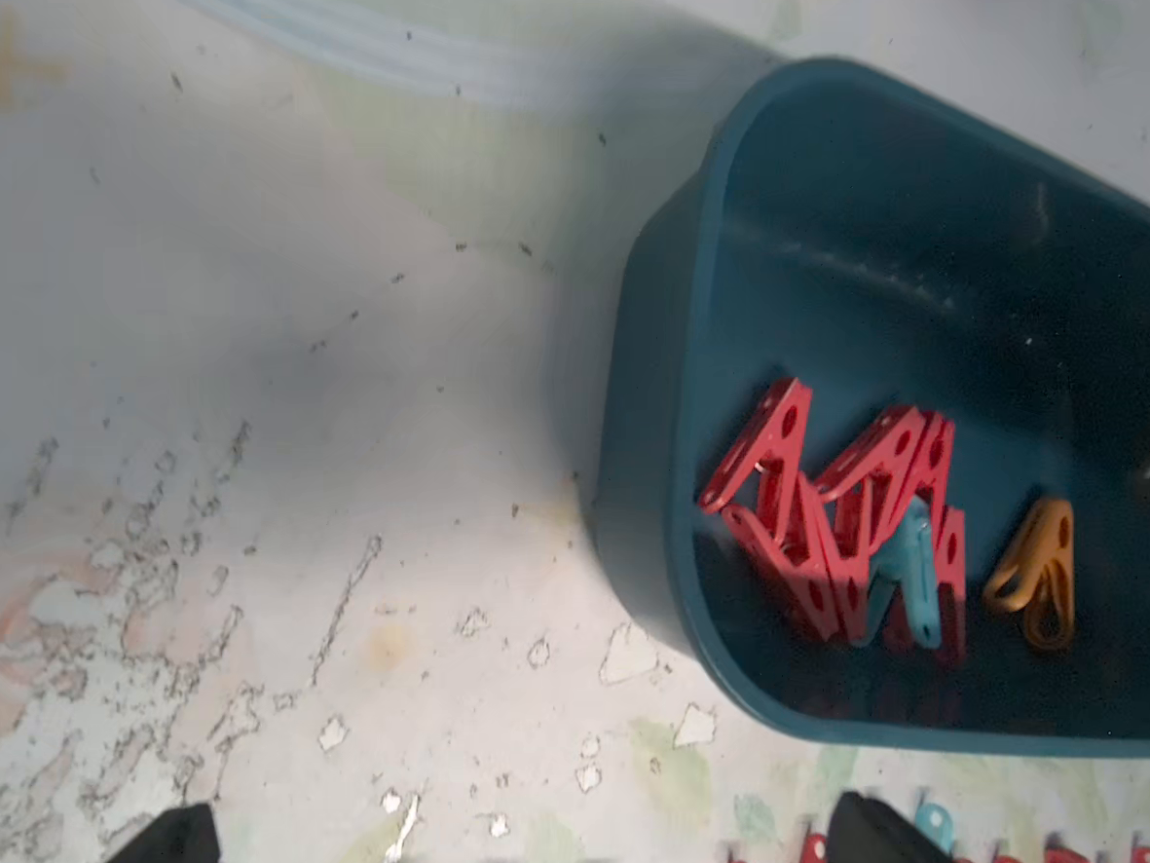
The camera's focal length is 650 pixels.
**Question:** If I flick the orange clothespin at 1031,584 sideways toward whichever left-or-right border of the image is closest, does it go right or left?
**Answer:** right

**Question:** To get the orange clothespin out of the picture by the shortest sideways route, do I slide it left or right?
**Answer:** right

**Question:** Would shoving the teal storage box at 875,251 rightward bring it closer to the middle of the picture?
**Answer:** no

